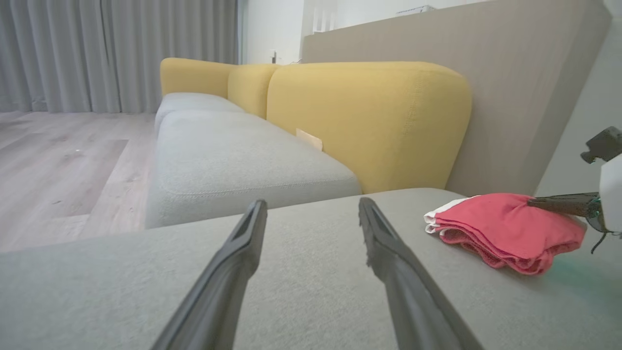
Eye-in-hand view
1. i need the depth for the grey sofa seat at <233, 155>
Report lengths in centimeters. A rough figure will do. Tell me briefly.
The z-distance from the camera to the grey sofa seat at <233, 155> is 66 cm.
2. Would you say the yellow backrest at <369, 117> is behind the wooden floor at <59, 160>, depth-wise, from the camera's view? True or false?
false
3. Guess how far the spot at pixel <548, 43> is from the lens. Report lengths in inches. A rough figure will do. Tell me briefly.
Along the camera's viewing axis, the spot at pixel <548, 43> is 23 in out.
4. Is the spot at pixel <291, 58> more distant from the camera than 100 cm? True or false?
true
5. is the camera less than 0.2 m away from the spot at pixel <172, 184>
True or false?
false
